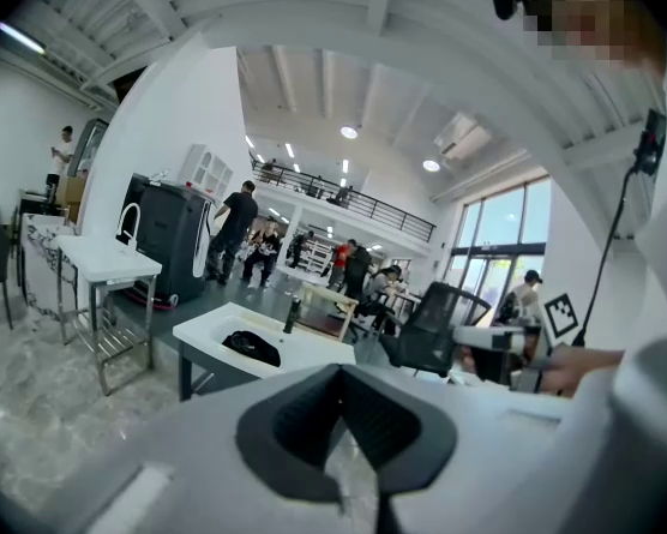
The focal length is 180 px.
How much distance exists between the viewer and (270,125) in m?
5.859

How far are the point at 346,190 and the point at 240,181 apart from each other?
3946mm

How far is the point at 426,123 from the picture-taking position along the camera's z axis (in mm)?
4513

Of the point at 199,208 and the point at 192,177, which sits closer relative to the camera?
the point at 199,208

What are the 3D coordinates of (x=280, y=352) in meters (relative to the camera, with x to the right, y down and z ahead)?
(-0.257, 0.408, 0.796)

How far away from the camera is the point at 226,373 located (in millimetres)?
523

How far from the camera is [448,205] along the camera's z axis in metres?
6.351

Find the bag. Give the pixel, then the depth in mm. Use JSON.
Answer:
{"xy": [250, 346], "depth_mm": 549}

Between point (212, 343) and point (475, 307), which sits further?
point (475, 307)

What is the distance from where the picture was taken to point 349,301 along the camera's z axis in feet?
3.786

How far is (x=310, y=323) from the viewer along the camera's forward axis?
124.7 centimetres

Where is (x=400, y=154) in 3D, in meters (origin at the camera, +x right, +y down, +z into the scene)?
(2.574, -4.418, 6.246)

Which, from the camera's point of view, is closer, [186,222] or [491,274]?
[186,222]

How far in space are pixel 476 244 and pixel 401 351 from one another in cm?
553.6

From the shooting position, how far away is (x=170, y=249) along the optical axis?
123.9 centimetres

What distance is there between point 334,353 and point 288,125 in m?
7.916

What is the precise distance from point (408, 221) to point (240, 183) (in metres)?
5.978

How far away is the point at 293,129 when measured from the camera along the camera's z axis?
5935 millimetres
